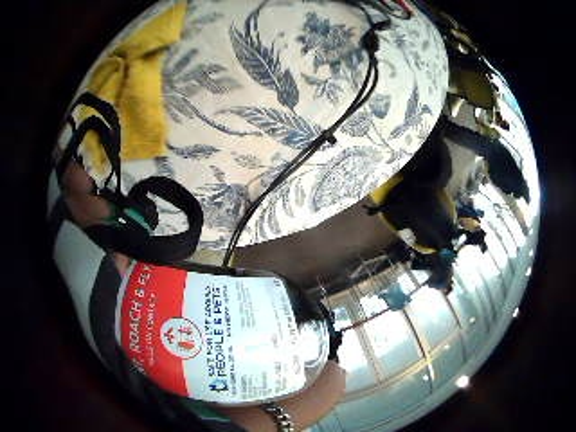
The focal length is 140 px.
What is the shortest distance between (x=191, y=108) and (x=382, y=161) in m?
0.234

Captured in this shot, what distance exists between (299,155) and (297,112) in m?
0.043

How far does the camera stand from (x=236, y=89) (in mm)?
83

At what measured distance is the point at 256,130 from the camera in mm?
110

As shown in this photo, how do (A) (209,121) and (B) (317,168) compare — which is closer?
(A) (209,121)

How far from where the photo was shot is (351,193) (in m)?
0.190

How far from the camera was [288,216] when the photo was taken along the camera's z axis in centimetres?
18.5

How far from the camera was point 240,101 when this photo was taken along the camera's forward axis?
0.298 ft

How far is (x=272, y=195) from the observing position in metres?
0.157

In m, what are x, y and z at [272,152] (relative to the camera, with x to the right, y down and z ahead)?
(-0.019, -0.055, 0.127)

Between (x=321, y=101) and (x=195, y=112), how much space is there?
114 mm

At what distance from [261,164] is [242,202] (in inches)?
1.98

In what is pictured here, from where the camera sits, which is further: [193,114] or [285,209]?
[285,209]

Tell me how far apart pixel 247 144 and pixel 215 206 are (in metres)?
0.079

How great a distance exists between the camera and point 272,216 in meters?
0.178

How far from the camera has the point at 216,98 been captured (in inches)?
3.24

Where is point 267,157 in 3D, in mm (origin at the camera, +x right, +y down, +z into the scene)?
(-25, -50, 129)

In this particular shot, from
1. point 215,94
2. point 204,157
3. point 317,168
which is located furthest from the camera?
point 317,168

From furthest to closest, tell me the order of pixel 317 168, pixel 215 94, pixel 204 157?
pixel 317 168, pixel 204 157, pixel 215 94

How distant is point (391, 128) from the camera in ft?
0.454

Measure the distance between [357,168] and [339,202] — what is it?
56 mm

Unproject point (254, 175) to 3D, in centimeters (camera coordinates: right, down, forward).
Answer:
(-3.9, -3.4, 13.7)

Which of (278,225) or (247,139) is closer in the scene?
(247,139)
